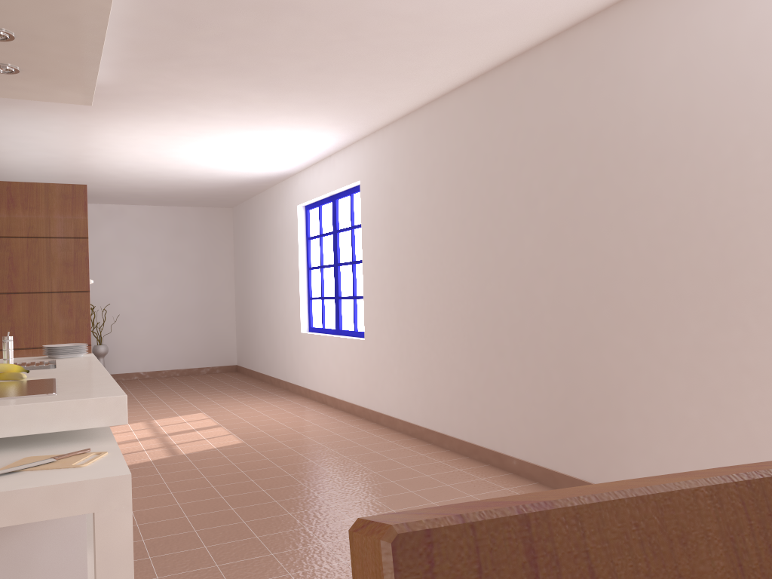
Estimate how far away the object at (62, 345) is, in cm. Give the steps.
Endpoints: (43, 345), (87, 345)
Actual span ≈ 26.4 cm
Span in the image = 87 − 43 = 44 px
Focal length ≈ 670 px
Depth = focal length × actual span / span in the image = 670 × 26.4 / 44 = 402.0 cm
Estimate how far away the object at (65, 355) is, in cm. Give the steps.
Endpoints: (44, 356), (85, 355)
Actual span ≈ 24.5 cm
Span in the image = √((85 − 44)² + (356 − 355)²) = 41 px
Depth = focal length × actual span / span in the image = 670 × 24.5 / 41 = 400.4 cm
